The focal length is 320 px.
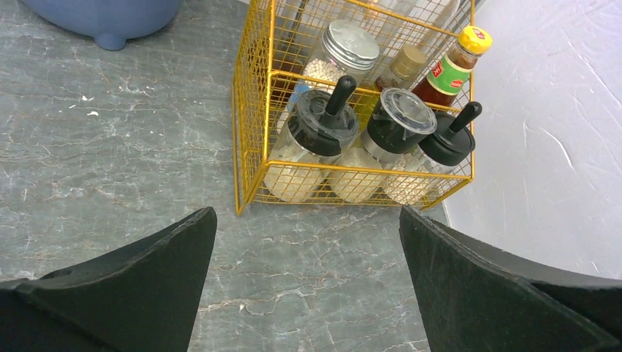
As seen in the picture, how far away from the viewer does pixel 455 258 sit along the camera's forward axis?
0.305 feet

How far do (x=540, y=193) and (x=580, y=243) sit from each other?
0.078 metres

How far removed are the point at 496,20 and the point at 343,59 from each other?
1.349ft

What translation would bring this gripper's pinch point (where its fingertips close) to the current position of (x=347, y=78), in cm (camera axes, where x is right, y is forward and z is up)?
(3.2, 10.7, 9.7)

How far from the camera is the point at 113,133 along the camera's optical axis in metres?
0.361

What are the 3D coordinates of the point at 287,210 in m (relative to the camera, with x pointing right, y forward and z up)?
(-0.027, 0.394, -0.042)

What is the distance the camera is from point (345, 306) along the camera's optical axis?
353mm

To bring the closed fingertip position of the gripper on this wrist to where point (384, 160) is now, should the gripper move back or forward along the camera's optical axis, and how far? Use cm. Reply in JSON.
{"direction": "forward", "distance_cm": 18.0}

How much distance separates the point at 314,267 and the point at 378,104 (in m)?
0.195

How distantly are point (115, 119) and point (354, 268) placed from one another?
335 millimetres

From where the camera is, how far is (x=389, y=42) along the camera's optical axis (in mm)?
356

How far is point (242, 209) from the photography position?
34.4 centimetres

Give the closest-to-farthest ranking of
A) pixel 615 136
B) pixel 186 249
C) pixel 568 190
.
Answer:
pixel 186 249 < pixel 615 136 < pixel 568 190

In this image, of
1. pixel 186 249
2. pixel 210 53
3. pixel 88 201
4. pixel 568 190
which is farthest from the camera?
pixel 210 53

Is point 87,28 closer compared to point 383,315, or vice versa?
point 383,315

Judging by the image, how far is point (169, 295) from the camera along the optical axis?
0.331 ft

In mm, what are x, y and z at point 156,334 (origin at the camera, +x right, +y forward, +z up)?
(-45, 93, -47)

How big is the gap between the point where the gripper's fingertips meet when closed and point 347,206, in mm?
288

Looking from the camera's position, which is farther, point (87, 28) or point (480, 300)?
point (87, 28)

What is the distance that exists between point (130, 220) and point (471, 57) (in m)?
0.390

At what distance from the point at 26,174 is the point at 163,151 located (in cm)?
12.6

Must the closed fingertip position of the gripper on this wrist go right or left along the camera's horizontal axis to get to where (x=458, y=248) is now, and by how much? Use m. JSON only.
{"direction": "right", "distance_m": 0.045}

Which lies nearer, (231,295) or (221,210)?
(231,295)

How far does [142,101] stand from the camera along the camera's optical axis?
0.399m

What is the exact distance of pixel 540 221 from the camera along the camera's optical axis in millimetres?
408

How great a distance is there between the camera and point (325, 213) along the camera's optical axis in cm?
41.1

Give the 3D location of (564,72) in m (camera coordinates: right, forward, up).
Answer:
(0.340, 0.418, 0.139)
